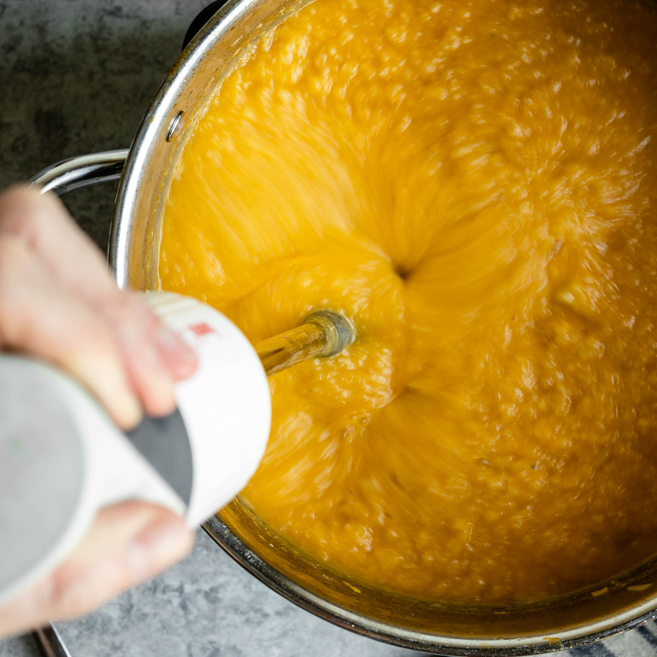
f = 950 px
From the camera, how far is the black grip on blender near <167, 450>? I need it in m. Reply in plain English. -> The distance from the camera to the black grip on blender near <167, 450> is 0.284 m.
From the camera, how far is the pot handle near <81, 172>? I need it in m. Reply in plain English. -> The distance from the camera to the pot handle near <81, 172> is 0.489 m.
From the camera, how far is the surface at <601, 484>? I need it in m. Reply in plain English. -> The distance from the camera to the surface at <601, 484> is 0.511 m.
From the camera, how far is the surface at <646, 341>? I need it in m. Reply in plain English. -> The distance from the camera to the surface at <646, 341> is 0.498 m.
